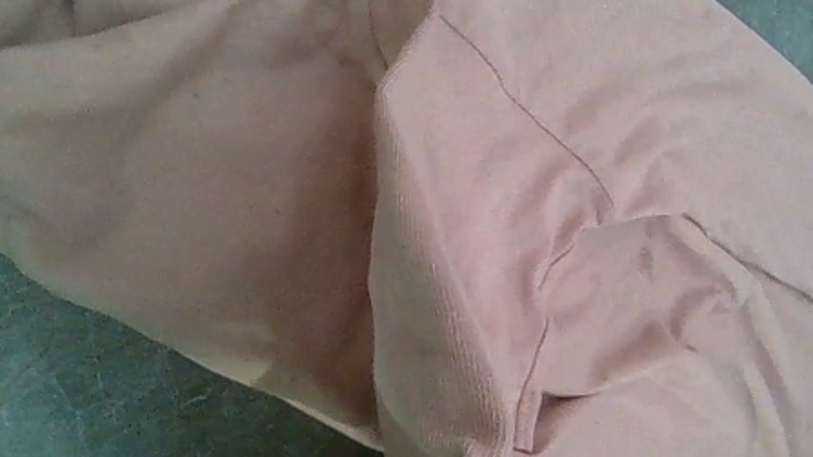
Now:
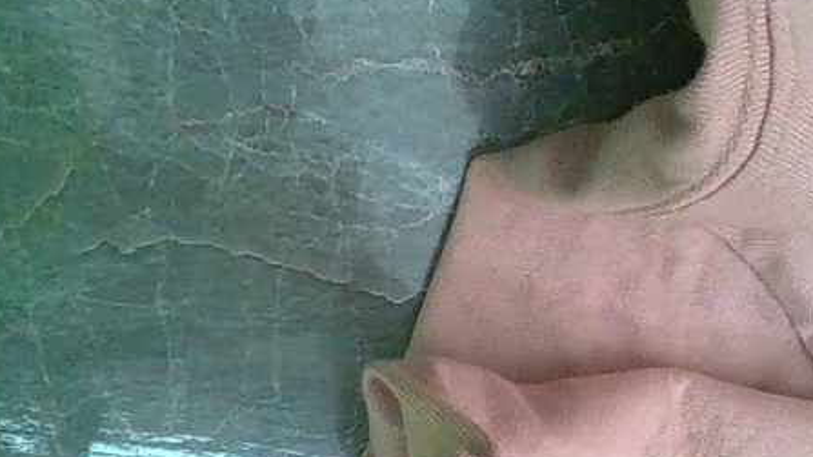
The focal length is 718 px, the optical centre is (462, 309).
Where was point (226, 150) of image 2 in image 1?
out of view
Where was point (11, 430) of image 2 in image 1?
out of view
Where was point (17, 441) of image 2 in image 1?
out of view
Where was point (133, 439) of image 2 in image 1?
out of view
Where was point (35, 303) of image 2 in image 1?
out of view
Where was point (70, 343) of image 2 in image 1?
out of view
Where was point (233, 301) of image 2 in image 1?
out of view
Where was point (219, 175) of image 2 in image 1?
out of view
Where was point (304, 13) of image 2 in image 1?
out of view
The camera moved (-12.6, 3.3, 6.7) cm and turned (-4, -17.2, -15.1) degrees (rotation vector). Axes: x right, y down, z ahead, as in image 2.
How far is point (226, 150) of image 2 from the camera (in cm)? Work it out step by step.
Match in image 1: out of view, so can't triangulate
Depth by eye: about 12.1 cm
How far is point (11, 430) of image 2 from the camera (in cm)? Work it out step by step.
Match in image 1: out of view, so can't triangulate
Depth by eye: about 12.6 cm
